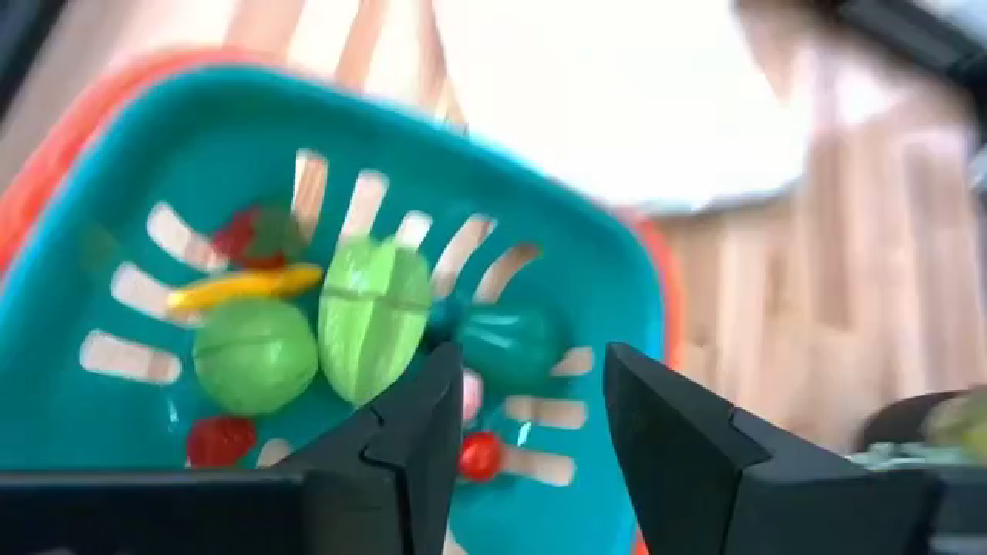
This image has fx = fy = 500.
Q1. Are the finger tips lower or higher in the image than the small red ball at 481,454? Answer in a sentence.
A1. The finger tips are higher in the image.

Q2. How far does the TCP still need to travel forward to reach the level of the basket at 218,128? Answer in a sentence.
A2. Along where the gripper points, the separation between its tips and the basket is 3.8 inches.

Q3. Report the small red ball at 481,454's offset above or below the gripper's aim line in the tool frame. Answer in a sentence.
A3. The TCP, moving up or down in the gripper frame to center on the small red ball at 481,454, needs to go 4.2 inches down.

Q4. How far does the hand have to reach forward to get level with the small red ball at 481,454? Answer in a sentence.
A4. Ignoring sideways offset, the small red ball at 481,454 is ahead of the fingertips along the approach axis by 4.1 inches.

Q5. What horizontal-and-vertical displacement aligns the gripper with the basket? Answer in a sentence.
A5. Relative to where the gripper currently aims, the basket lies 4.5 inches to the left and 1.8 inches up.

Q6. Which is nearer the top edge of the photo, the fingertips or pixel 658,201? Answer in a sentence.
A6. Pixel 658,201 is closer to the top edge than the fingertips.

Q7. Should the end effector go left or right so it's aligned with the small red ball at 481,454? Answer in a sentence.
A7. To line up with the small red ball at 481,454, the gripper must shift left.

